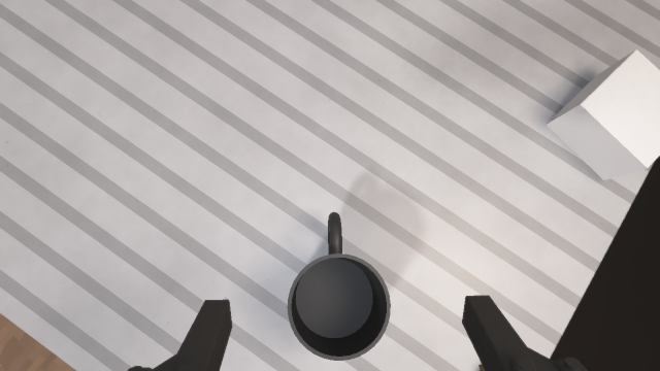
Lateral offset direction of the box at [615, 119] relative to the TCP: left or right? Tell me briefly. Going by the photo, right.
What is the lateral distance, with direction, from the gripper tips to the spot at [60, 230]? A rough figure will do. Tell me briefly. Roughly 260 mm left.
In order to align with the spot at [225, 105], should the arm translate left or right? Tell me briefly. Should be left.
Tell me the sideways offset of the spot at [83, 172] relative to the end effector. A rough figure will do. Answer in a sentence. I'd say 244 mm left.
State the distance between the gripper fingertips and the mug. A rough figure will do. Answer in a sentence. The fingertips are 230 mm from the mug.
